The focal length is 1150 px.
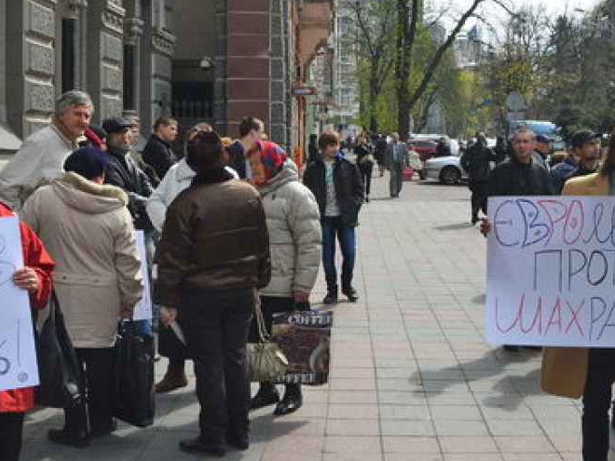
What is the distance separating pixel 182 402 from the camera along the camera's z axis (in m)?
8.18

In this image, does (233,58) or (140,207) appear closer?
(140,207)

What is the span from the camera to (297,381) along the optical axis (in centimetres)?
757

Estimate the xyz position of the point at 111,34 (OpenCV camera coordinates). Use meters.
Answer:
(-2.87, -2.88, 17.28)

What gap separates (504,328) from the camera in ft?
17.9

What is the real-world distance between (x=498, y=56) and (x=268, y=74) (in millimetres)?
43107

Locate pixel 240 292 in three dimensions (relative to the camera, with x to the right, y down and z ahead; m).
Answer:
(-0.38, 0.36, 6.73)

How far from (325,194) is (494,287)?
7.31m

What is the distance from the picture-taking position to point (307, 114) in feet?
170

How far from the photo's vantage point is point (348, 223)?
12803 mm

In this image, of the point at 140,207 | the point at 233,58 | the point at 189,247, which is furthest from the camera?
the point at 233,58

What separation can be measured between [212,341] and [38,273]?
191 cm

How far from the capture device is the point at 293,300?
766 cm

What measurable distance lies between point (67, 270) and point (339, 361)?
134 inches

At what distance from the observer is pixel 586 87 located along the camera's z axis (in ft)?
192

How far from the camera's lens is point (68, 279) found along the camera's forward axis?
670 cm

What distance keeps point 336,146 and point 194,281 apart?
20.5ft

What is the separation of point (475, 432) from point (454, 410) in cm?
61

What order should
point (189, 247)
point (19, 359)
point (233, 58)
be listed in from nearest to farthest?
point (19, 359), point (189, 247), point (233, 58)

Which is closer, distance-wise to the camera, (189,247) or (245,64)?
(189,247)

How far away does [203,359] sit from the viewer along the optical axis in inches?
264

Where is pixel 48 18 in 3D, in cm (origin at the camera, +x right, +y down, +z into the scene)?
(-305, -252, 1399)

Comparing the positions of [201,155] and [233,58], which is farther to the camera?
[233,58]
